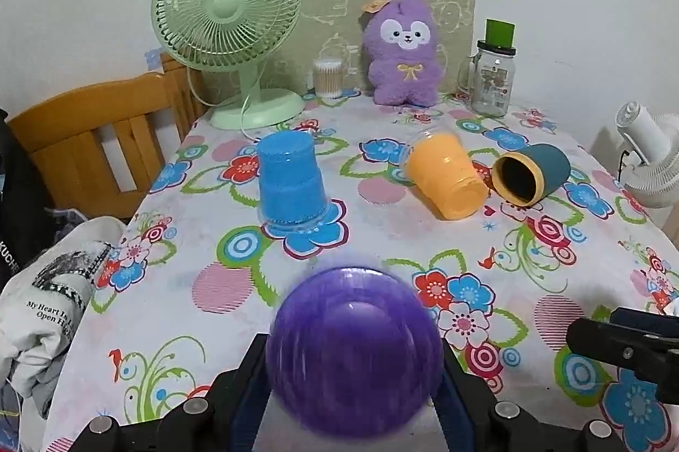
(1) Does the blue cup at (290, 180) measure wider than 90 mm across?
Solution: no
(2) How long is the orange cup at (436, 163), as best you can tell? A rough figure will do. Tell me briefly.
Solution: Somewhere around 98 mm.
(3) So how long's the blue cup at (290, 180)? A rough figure will do. Tell me briefly.
Solution: Maybe 94 mm.
